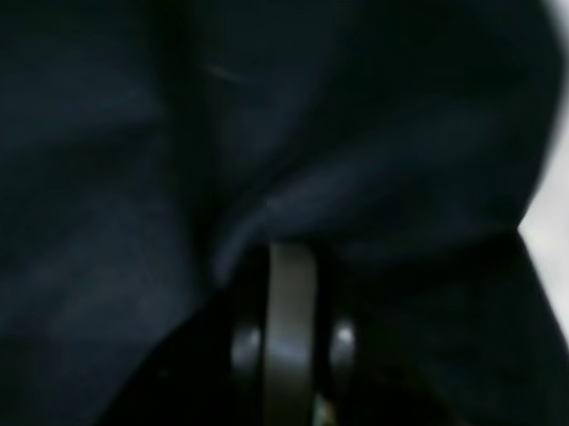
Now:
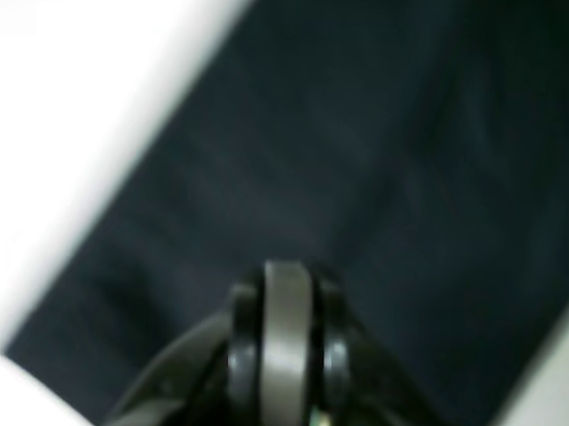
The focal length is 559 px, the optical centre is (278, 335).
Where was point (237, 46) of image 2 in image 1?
out of view
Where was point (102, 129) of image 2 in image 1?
out of view
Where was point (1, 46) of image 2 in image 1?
out of view
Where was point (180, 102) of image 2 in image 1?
out of view
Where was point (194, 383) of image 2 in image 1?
on the gripper
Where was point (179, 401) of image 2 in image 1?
on the gripper
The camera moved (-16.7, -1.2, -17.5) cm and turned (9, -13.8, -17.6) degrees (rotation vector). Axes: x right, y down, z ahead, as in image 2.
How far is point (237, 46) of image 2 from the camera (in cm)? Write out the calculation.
Same point in image 1: out of view, so can't triangulate
Estimated depth ≈ 24.4 cm
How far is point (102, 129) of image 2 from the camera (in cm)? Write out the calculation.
Same point in image 1: out of view, so can't triangulate
Estimated depth ≈ 23.5 cm
